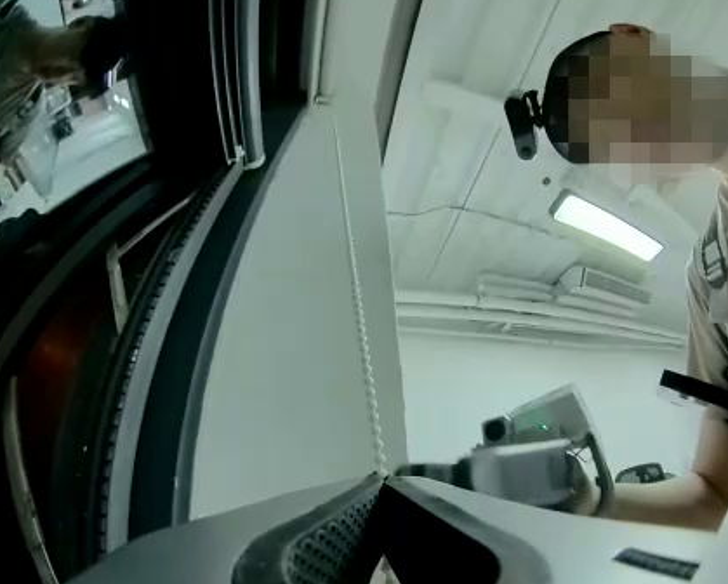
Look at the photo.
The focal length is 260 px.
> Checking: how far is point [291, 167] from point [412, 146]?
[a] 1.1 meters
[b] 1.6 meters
a
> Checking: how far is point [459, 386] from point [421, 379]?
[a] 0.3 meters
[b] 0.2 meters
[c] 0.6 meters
a
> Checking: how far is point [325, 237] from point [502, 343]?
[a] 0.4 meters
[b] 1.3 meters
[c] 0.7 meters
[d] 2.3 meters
d
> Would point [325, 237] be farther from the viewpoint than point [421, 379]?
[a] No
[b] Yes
a
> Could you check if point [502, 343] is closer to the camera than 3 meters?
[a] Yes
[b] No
a
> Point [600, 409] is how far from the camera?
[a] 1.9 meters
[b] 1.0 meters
a
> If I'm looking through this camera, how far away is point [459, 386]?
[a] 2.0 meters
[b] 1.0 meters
a
